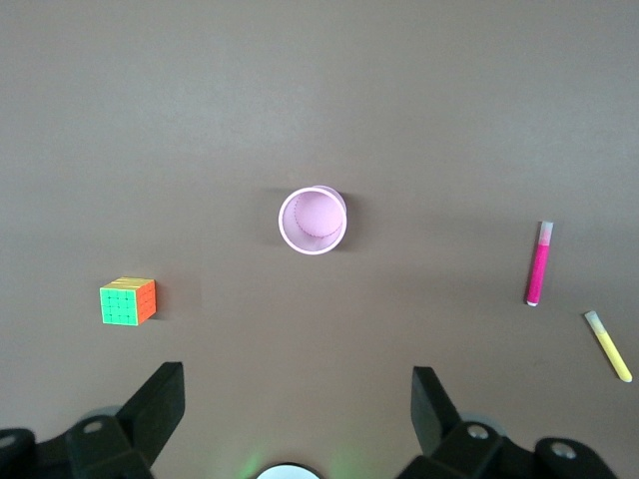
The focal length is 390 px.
### What distance separates pixel x=477, y=433 from the camera?
about 4 inches

### which is nearer, pixel x=32, y=333 or pixel x=508, y=198
pixel x=508, y=198

### what's the real distance pixel x=454, y=87 to pixel x=508, y=198
about 7 inches

### Judging from the image, how far is pixel x=477, y=433 from pixel x=32, y=333?
about 33 inches

### Quick one: depth of pixel x=147, y=240?
about 25 inches

### Give me the depth of pixel x=103, y=292.
about 24 inches

